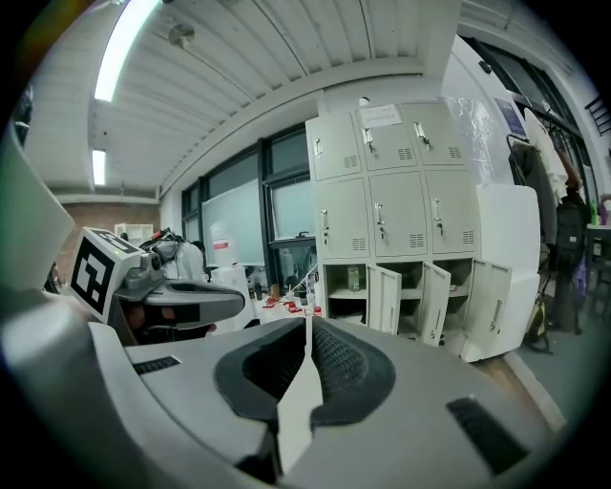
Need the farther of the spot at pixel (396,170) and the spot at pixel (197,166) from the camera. the spot at pixel (197,166)
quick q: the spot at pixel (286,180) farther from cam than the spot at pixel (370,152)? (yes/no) yes
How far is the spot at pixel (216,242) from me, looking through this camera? about 1.44m
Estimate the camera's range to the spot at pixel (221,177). about 2.34m
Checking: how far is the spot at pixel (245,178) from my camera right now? about 2.08m
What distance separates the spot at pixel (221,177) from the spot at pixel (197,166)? about 0.58m
